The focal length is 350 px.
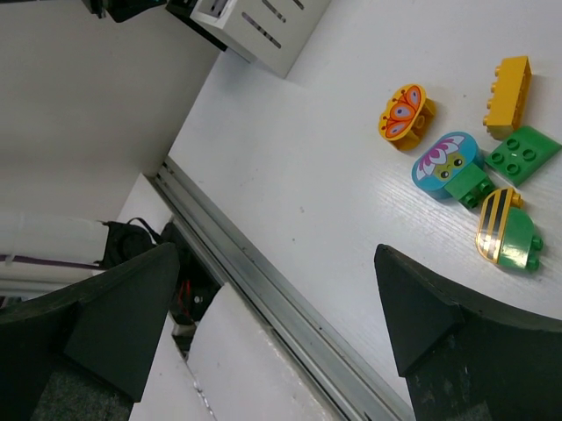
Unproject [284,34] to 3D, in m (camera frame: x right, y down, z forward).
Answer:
(-0.006, -0.250, 0.493)

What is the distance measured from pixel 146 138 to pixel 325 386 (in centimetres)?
59.7

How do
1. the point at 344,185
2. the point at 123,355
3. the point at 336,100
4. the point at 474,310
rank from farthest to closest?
1. the point at 336,100
2. the point at 344,185
3. the point at 123,355
4. the point at 474,310

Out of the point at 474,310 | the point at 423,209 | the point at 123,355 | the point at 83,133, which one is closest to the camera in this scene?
the point at 474,310

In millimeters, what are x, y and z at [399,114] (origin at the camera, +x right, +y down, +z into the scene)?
(115, -96, 353)

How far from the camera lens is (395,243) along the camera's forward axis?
1.169 feet

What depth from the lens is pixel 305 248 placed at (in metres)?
0.430

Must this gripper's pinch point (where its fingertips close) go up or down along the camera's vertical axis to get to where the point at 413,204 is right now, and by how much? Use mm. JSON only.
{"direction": "up", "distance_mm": 22}

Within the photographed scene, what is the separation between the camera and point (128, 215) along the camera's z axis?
74.9 centimetres

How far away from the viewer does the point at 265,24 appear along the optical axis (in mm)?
469

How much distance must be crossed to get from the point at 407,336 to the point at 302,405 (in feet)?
1.044

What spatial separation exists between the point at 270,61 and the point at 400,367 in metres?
0.477

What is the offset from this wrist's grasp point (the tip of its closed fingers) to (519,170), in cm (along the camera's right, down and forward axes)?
(19.6, -5.0, 13.1)

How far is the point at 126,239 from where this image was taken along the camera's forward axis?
47.4cm

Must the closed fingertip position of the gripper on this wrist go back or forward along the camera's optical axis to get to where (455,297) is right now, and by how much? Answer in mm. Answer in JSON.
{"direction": "back", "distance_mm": 63}

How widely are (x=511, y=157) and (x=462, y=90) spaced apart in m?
0.098

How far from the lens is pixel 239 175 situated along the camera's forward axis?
1.800ft

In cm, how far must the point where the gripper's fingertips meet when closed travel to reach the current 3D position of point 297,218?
30.0

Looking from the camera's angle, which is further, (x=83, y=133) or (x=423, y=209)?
(x=83, y=133)

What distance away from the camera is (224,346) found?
46.8 centimetres

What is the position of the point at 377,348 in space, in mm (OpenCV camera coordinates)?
(88, 140, 341)

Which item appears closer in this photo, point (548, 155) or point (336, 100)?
point (548, 155)

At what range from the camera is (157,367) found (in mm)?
564

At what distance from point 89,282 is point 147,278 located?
0.022m

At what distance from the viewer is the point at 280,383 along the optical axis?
397 mm

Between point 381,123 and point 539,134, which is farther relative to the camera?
point 381,123
